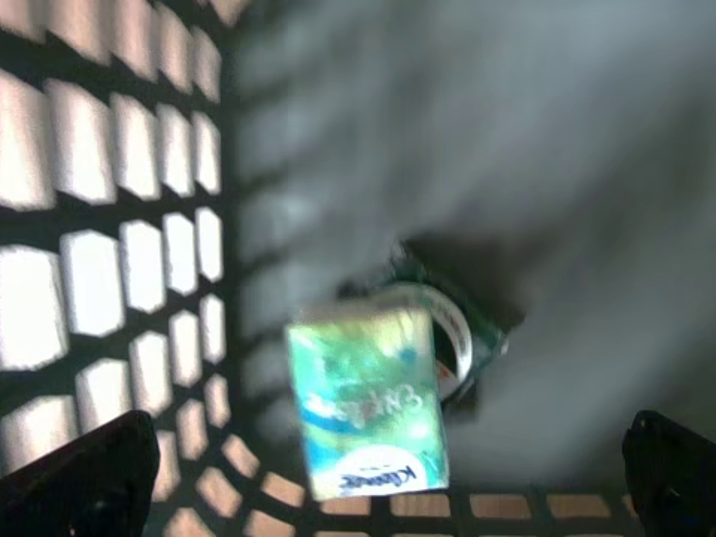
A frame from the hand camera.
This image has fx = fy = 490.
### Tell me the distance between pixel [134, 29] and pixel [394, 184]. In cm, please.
11.1 cm

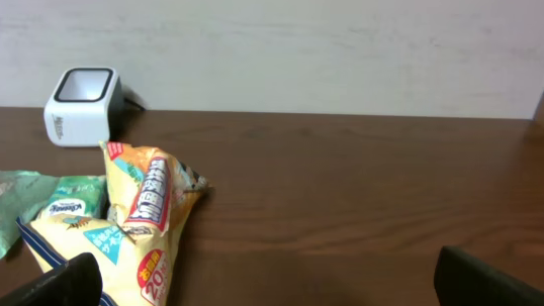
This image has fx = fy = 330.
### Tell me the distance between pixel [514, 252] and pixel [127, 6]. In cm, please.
60.0 cm

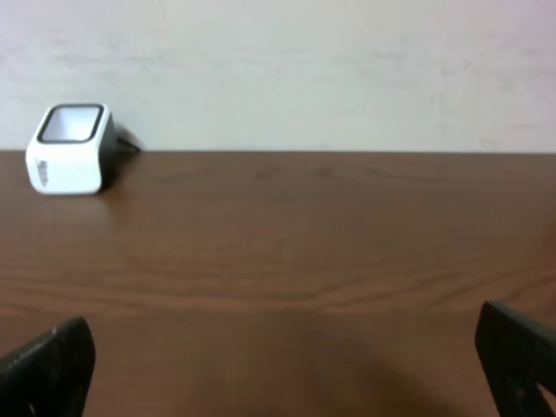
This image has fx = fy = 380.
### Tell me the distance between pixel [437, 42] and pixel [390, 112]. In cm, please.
11.2 cm

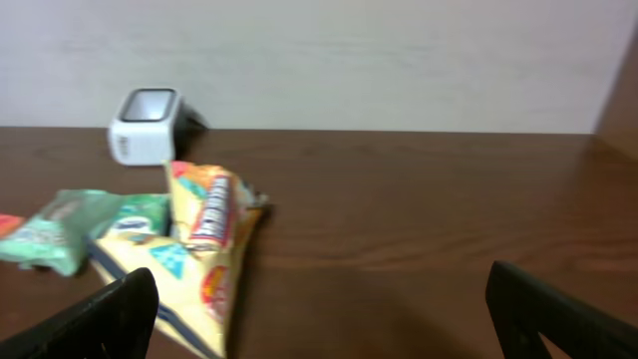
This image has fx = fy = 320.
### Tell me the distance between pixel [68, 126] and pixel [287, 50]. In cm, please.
44.3 cm

